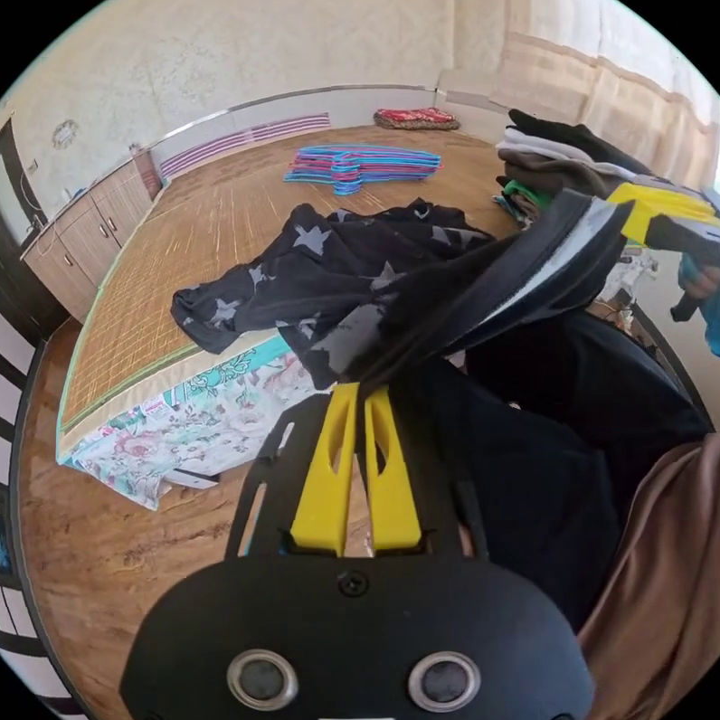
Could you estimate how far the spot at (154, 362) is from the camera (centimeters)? Approx. 42.1 centimeters.
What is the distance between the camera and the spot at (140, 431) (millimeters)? Approx. 420 millimeters.
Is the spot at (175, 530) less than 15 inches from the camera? No.
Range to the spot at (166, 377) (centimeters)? Approx. 40.6 centimeters.
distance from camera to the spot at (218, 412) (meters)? Approx. 0.493 meters.
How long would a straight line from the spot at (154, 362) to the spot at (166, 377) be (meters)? Approx. 0.059 meters.
